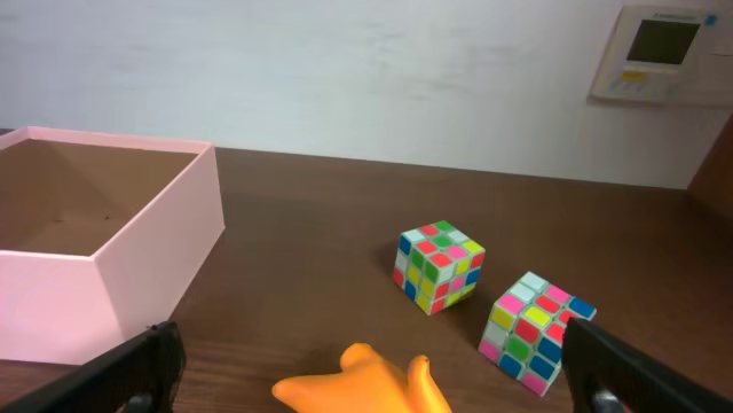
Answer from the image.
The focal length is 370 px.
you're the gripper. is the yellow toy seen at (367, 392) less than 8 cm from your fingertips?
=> No
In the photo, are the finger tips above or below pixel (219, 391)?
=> Above
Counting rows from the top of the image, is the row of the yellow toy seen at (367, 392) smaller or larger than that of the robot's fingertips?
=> Larger
